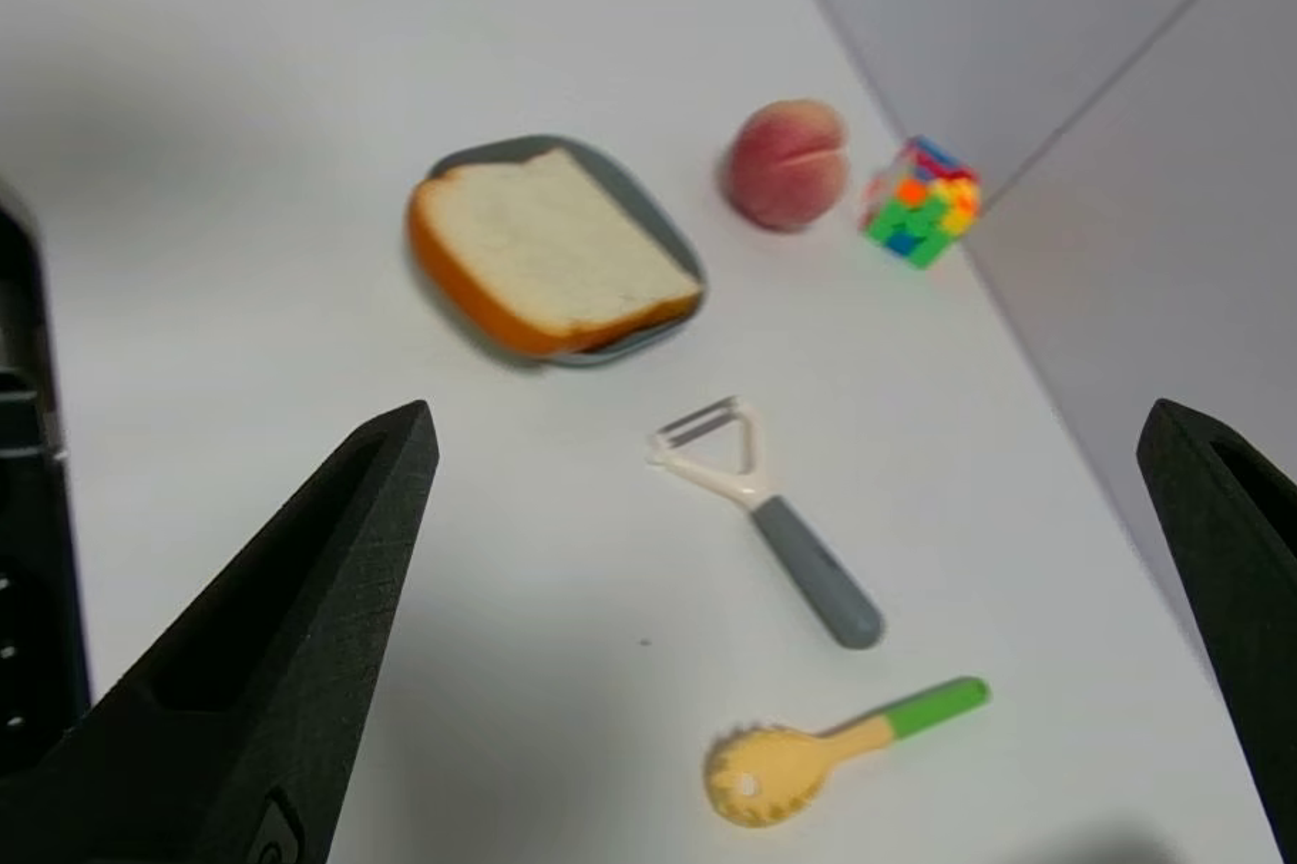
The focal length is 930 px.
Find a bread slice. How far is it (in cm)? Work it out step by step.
Pixel: (536, 252)
Endpoints: (453, 169), (620, 336)
Size in the image = √((620 − 453)² + (336 − 169)²) = 236 px
True size ≈ 11.3 cm
Depth = focal length × true size / size in the image = 930 × 11.3 / 236 = 44.5 cm
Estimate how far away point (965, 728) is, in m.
0.488
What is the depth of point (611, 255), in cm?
46.5
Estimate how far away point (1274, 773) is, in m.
0.094
